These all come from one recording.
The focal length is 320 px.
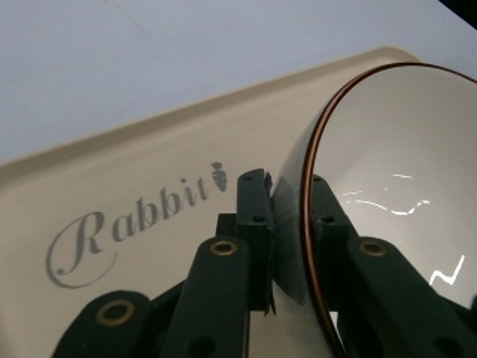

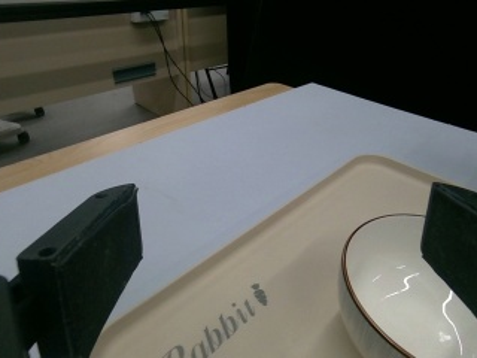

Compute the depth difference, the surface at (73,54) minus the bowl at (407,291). 1003 mm
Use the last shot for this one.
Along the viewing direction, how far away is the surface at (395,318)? 226 mm
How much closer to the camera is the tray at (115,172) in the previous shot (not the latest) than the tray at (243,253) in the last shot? 102 mm
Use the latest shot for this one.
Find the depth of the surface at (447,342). 213 mm
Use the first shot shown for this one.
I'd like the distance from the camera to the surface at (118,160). 180 mm
